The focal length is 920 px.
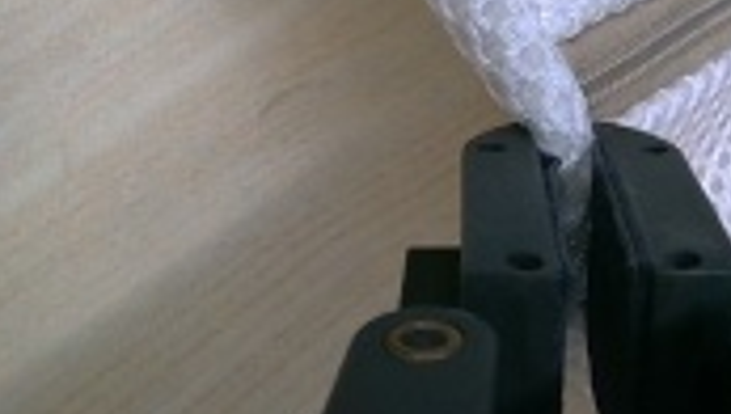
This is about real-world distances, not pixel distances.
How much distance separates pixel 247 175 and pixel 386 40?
31 millimetres

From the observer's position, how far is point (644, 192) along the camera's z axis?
8.5cm

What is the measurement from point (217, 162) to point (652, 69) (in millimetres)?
67

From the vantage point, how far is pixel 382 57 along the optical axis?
0.479 feet

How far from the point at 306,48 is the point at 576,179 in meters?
0.060

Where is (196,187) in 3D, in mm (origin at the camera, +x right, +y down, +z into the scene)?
(-23, -3, 136)

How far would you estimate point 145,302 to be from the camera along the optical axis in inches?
5.17

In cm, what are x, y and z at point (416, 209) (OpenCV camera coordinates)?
(0.8, 0.0, 14.1)

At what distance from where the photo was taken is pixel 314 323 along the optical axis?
13.4cm

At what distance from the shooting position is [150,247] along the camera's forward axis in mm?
133

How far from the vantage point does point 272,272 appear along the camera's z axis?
0.135 metres

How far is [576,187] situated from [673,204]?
1.6cm

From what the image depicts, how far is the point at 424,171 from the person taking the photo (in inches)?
5.60

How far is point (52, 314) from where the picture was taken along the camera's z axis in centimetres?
12.9

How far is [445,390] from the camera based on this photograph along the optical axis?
64 mm

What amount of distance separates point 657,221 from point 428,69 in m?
0.072

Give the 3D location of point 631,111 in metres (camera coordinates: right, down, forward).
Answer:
(0.039, -0.014, 0.130)
